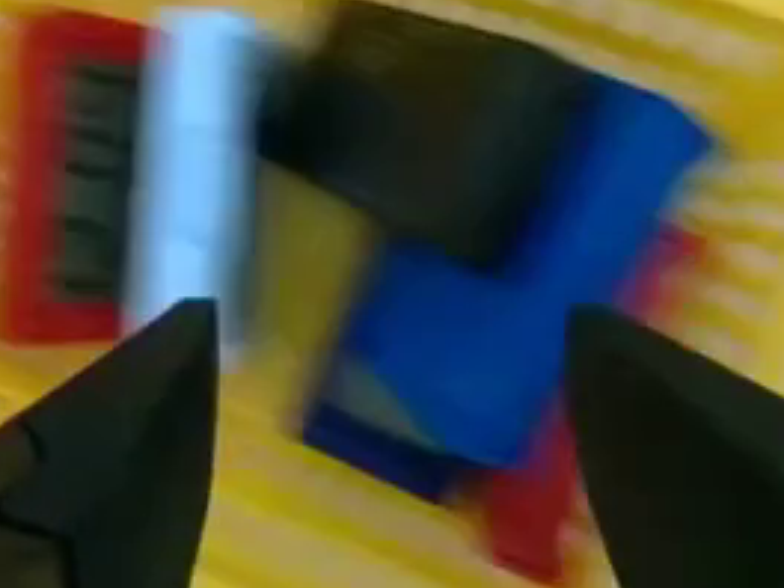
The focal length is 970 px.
1. Is it true or false that the red charger seen at (81, 51) lies on the side of the blue block seen at (458, 331) opposite the left?
False
2. A person stands across from the camera looking straight at it. To that person, is the blue block seen at (458, 331) on the right or left side of the red charger seen at (81, 51)?
Left
3. If the photo is cropped starting at the lower edge, would the blue block seen at (458, 331) be removed before the red charger seen at (81, 51)?
Yes
